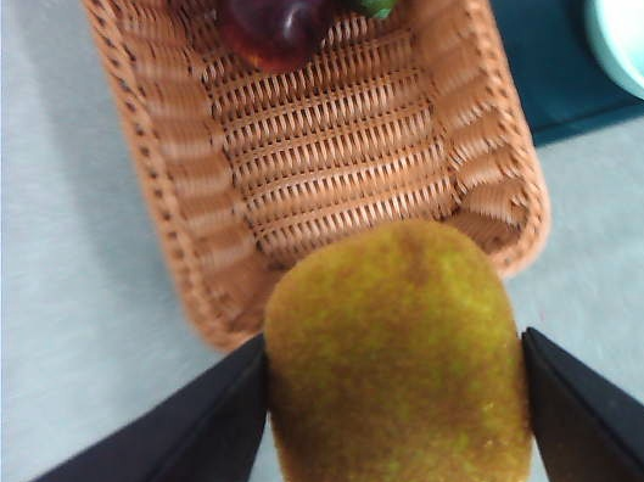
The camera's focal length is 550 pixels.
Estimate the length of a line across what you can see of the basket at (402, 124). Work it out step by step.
Real size ≈ 19.8 cm
Edge pixels: (130, 144), (497, 32)
Apparent size = √((497 - 130)² + (144 - 32)²) = 384 px
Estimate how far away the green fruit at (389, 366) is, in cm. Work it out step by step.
Real size ≈ 5.3 cm
Edge pixels: (269, 375), (522, 358)
Apparent size = √((522 - 269)² + (375 - 358)²) = 254 px
Depth = focal length × real size / apparent size = 550 × 5.3 / 254 = 11.5 cm
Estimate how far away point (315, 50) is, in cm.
31.0
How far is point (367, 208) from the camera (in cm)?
33.9
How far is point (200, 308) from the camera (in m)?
0.276
